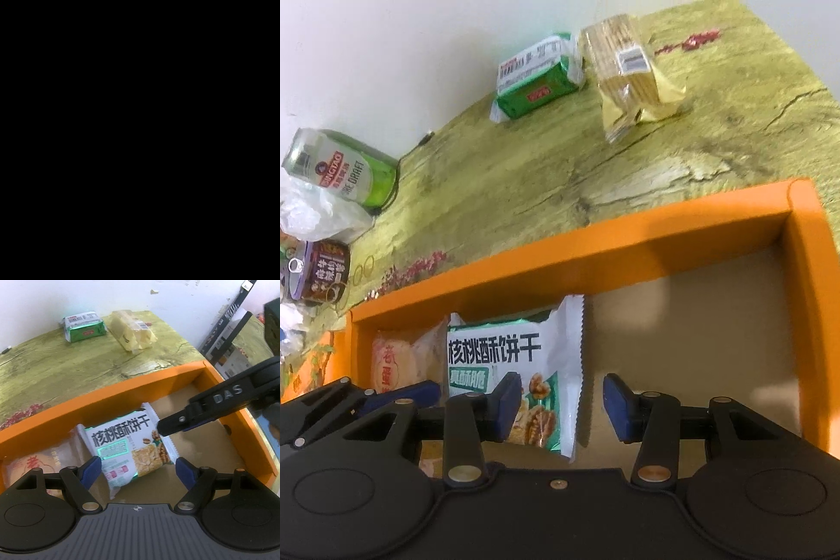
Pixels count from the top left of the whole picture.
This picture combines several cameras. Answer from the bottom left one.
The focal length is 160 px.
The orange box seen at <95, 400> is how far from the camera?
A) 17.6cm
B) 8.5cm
A)
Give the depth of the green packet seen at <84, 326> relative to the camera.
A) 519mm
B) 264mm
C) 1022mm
B)
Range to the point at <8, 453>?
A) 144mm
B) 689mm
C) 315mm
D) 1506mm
A)
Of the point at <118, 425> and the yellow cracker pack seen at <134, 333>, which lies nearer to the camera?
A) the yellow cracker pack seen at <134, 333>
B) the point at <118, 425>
B)
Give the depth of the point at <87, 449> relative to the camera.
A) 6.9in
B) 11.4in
A)
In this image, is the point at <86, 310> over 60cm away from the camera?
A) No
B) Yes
A)
